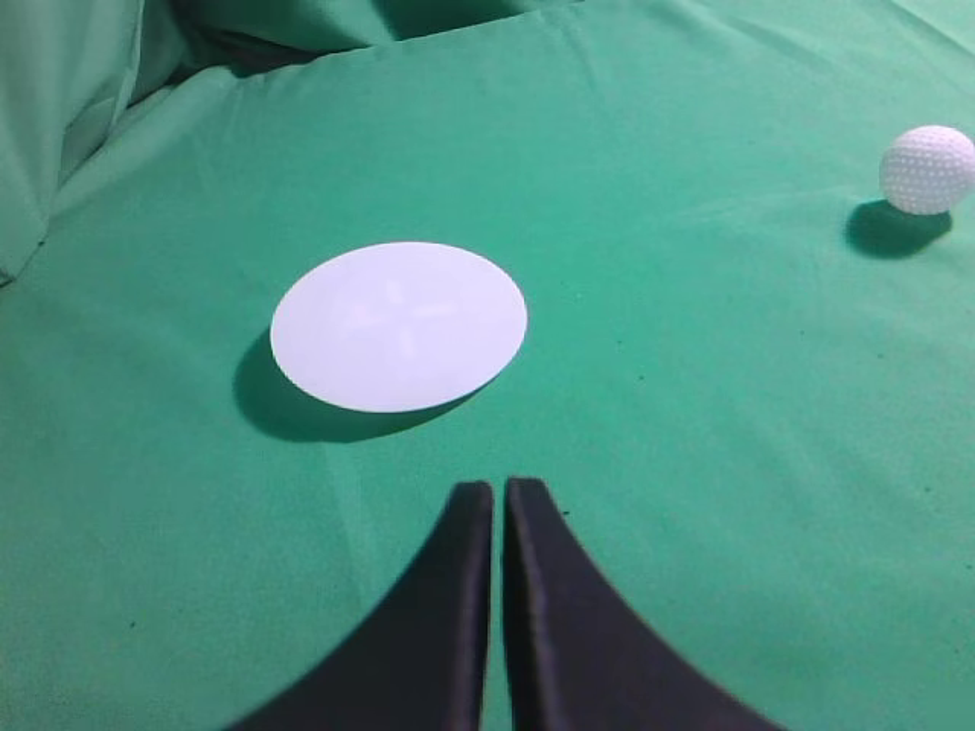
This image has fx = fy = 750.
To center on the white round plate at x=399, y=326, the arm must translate left.
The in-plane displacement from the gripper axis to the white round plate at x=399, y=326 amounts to 4.4 centimetres left and 4.5 centimetres down.
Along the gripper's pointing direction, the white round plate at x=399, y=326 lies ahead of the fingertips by 22.2 centimetres.
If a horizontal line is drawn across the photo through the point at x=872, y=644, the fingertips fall above it.
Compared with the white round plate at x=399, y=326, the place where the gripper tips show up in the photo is lower.
